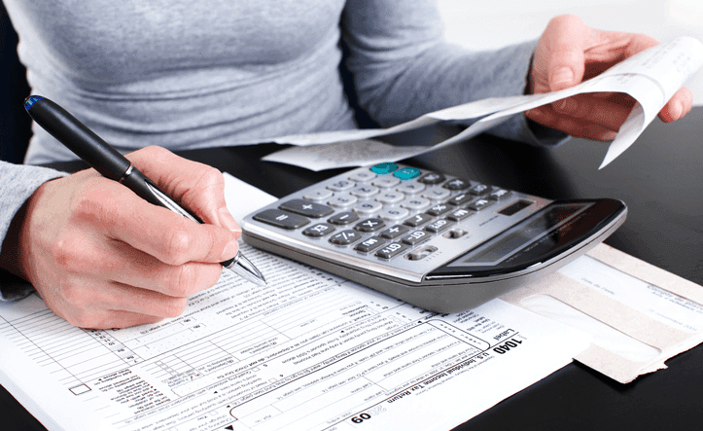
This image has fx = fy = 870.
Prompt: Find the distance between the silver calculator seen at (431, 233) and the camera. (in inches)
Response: Looks like 17 inches.

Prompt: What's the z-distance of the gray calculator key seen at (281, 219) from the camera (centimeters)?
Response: Roughly 46 centimeters from the viewpoint.

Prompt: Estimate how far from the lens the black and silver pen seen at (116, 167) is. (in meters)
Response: I'd say 0.39 meters.

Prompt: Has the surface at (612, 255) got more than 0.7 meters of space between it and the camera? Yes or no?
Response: no

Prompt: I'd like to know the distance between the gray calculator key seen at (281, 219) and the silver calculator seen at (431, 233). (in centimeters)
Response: ~8 centimeters

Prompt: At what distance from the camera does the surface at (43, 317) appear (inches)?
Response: Looks like 16 inches.

